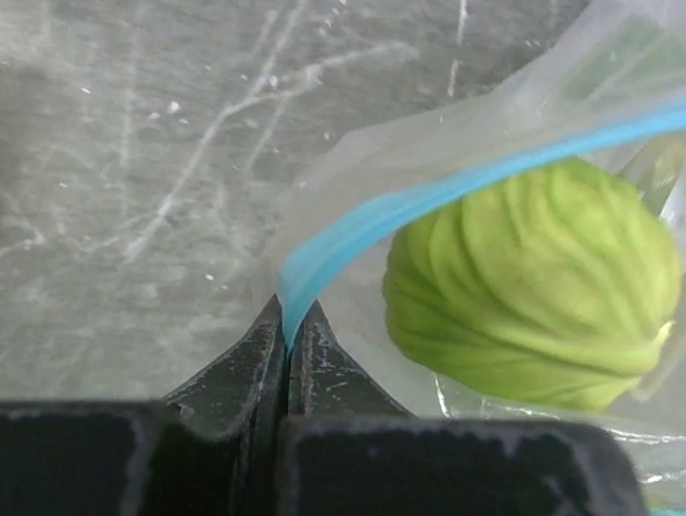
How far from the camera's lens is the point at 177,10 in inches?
12.93

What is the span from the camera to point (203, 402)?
7.9 cm

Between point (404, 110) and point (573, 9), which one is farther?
point (573, 9)

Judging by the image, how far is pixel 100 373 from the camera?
30.2 centimetres

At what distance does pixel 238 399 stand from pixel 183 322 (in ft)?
0.840

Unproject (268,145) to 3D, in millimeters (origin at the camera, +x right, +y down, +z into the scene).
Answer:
(-47, -70, 353)

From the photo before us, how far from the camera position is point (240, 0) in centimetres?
34.8

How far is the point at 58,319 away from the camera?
293 mm

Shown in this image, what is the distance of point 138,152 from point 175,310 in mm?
92

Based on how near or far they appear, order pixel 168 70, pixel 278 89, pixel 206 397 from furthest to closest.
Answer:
pixel 278 89 → pixel 168 70 → pixel 206 397

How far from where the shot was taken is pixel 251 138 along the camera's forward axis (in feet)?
1.142

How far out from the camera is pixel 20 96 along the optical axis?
11.33 inches

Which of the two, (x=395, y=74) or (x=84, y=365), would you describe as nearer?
(x=84, y=365)

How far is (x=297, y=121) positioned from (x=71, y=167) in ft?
0.458

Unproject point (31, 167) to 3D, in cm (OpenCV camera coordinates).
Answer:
(-16.4, -4.8, 28.9)

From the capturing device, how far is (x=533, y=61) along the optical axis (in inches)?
18.28

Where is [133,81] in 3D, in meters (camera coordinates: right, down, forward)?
(-0.119, -0.100, 0.315)

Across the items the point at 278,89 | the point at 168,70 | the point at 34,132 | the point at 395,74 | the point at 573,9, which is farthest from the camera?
the point at 573,9

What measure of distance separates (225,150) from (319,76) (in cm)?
8.5

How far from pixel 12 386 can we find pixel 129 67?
7.21 inches

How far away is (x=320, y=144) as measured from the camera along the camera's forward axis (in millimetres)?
371

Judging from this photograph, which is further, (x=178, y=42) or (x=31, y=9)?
(x=178, y=42)

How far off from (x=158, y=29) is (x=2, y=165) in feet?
0.383
